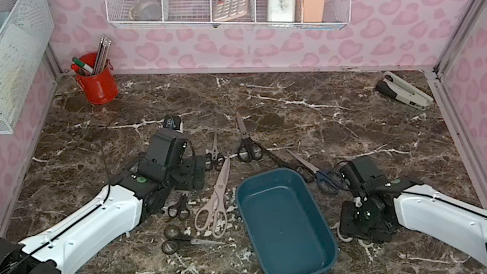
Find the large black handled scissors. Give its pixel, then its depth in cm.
(249, 150), 104.7 cm
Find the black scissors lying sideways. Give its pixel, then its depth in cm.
(170, 245), 89.1 cm
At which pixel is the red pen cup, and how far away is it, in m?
(100, 86), 1.134 m
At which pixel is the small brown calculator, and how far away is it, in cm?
(234, 4), 96.3 cm
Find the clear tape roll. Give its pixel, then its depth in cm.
(143, 9), 94.7 cm
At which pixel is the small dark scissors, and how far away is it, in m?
(214, 159), 1.036 m
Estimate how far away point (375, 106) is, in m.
1.146
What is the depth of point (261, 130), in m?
1.098
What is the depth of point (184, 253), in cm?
88.5
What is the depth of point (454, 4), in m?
1.099
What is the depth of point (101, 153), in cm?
105.6
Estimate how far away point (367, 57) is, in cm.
124.8
